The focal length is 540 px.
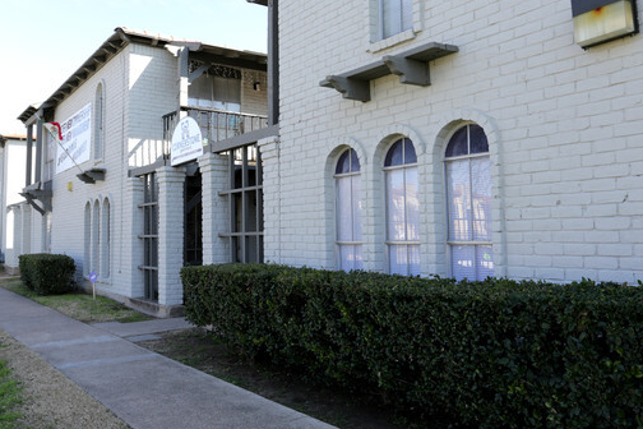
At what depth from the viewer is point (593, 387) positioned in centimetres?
332

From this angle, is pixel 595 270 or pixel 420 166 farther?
pixel 420 166

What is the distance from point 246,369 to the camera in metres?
6.95

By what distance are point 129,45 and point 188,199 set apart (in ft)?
13.0

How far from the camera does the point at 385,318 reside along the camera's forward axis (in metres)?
4.69

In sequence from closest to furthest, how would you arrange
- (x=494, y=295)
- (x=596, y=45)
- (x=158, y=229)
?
(x=494, y=295), (x=596, y=45), (x=158, y=229)

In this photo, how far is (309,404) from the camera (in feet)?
18.3

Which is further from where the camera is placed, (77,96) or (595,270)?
(77,96)

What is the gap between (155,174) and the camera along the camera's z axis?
502 inches

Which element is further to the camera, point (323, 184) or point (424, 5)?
point (323, 184)

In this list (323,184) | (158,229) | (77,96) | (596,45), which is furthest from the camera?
(77,96)

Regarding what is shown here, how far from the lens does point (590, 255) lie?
15.2 feet

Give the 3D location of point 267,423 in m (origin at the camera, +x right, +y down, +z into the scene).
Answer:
(-0.48, 1.86, 4.89)

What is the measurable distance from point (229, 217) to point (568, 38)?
699cm

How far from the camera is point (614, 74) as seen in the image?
4492 mm

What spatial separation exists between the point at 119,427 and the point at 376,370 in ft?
7.71

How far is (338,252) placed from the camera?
293 inches

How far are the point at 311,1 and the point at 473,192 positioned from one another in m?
3.94

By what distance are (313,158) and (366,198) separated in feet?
4.26

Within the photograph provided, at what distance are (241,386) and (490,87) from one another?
13.8 feet

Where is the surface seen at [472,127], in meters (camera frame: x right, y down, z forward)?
(1.60, -0.93, 5.80)

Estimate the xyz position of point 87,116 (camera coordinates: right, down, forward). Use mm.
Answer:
(-6845, -2853, 15721)

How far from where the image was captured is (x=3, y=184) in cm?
2748
